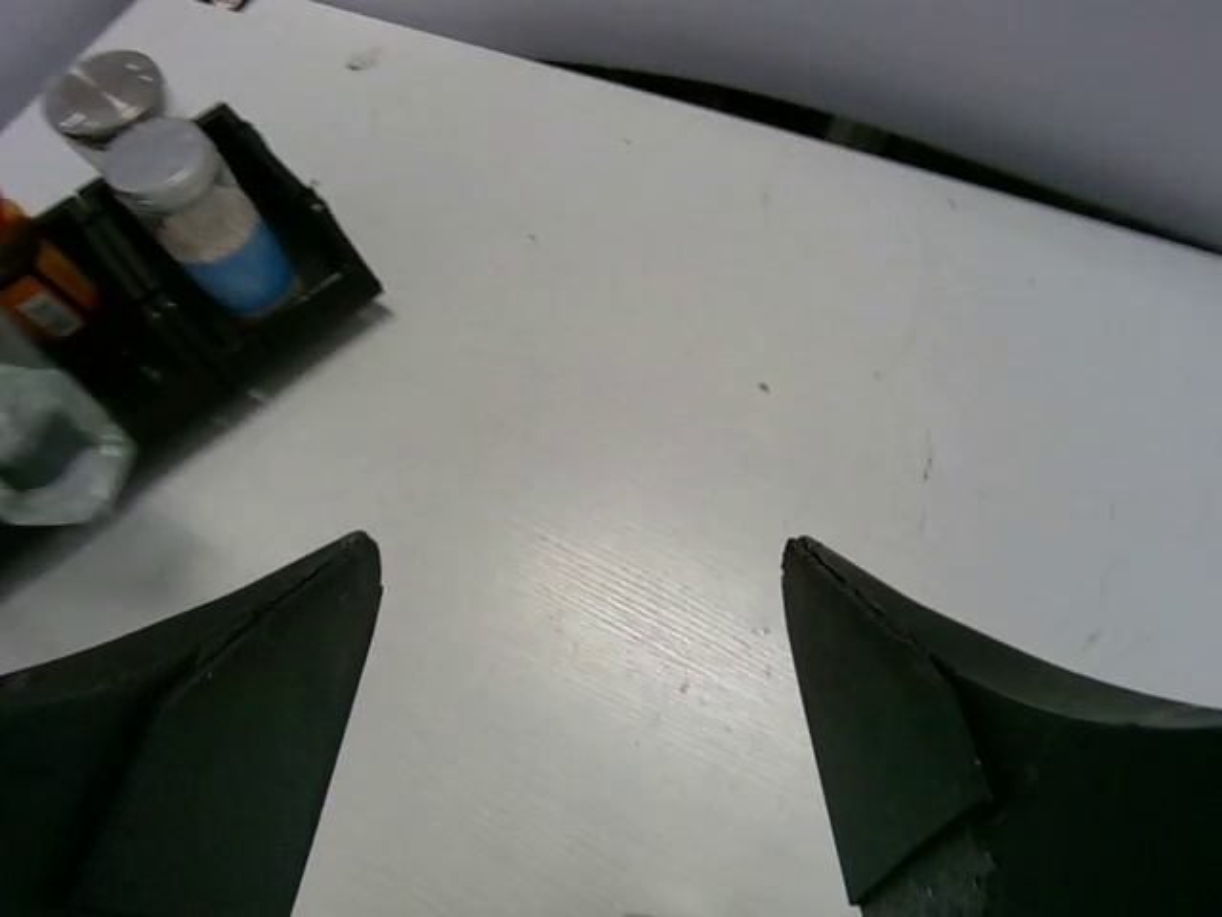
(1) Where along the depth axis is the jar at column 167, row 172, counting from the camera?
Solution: The distance between the lens and the jar at column 167, row 172 is 0.401 meters.
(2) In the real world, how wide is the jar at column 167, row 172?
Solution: The width of the jar at column 167, row 172 is 0.058 meters.
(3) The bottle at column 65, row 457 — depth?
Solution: Relative to the camera, the bottle at column 65, row 457 sits at a depth of 0.351 meters.
